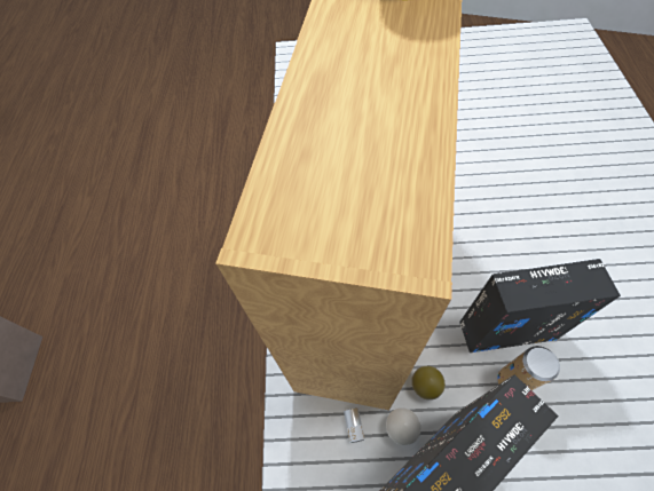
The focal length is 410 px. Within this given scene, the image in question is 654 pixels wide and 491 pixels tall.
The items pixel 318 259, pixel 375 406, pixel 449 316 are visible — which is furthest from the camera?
pixel 449 316

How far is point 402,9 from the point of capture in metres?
0.461

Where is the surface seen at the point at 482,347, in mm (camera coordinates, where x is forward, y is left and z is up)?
(742, -279, -183)

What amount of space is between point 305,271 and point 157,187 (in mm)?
2084

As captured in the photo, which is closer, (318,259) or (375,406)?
(318,259)

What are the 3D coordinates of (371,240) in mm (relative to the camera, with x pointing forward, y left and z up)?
(312, -34, 3)

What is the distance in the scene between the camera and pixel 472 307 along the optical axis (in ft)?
2.352

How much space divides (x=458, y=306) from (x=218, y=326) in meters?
1.212

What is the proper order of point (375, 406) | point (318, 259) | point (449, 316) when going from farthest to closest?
point (449, 316) → point (375, 406) → point (318, 259)

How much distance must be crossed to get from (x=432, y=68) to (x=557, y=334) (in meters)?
0.559

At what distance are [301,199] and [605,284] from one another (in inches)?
19.95

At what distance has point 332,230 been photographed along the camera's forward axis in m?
0.319

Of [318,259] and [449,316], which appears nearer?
[318,259]

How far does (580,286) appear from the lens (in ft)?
1.963

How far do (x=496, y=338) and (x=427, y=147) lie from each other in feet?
1.523

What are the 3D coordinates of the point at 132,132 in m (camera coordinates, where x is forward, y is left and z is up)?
(2.375, 1.145, 0.666)

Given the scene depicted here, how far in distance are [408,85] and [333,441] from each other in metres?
0.583

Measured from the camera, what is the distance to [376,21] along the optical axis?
0.453 meters

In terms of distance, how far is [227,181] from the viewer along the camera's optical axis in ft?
7.072

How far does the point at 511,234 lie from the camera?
89.1 centimetres

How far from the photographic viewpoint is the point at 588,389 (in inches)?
28.66

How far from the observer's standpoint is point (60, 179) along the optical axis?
2219 millimetres
